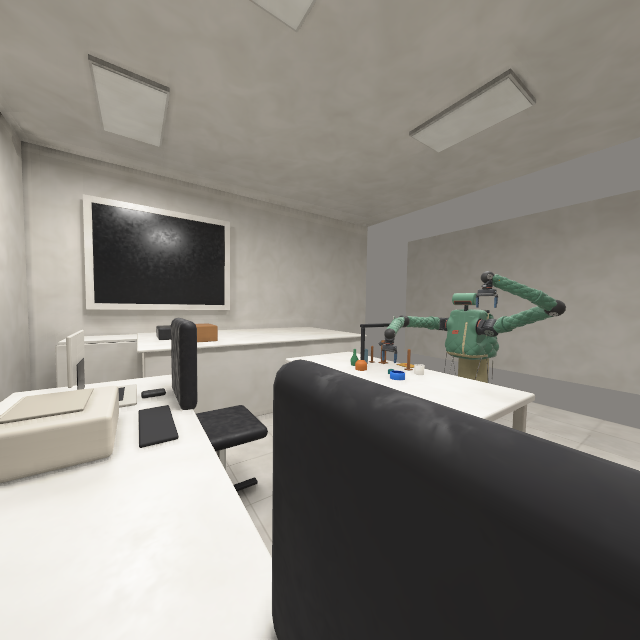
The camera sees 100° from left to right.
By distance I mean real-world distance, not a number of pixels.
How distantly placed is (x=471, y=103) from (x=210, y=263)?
375.1 cm

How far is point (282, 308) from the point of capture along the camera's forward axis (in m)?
5.134

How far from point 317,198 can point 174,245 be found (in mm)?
2442

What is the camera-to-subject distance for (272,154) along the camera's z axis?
3320 mm

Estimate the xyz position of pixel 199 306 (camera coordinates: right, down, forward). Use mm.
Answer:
(-1879, -210, 4169)

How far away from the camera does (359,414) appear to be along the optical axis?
0.917 feet

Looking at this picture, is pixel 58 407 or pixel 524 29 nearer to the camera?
pixel 58 407

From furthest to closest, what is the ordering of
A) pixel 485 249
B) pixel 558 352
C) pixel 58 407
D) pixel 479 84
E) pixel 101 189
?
1. pixel 485 249
2. pixel 558 352
3. pixel 101 189
4. pixel 479 84
5. pixel 58 407

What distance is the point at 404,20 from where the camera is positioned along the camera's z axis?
1.745 m

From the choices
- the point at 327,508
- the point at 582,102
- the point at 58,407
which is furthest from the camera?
the point at 582,102

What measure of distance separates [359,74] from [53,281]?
13.479ft

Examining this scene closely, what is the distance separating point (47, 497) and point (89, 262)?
361.4 centimetres

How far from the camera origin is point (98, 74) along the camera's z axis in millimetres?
2137

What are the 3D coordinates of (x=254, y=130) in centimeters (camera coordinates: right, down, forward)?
(-70.3, -203.3, 286.9)

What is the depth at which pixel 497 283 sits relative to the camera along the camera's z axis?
1889 mm

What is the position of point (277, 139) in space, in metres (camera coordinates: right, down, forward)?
(-0.480, -2.037, 3.018)

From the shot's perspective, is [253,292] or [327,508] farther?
[253,292]

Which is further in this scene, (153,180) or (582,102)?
(153,180)

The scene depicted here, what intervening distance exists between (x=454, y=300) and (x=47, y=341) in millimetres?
4776

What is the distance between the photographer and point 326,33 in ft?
6.023

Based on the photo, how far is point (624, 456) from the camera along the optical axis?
2.411 m

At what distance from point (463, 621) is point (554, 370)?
21.530 ft

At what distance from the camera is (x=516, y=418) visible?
67.03 inches
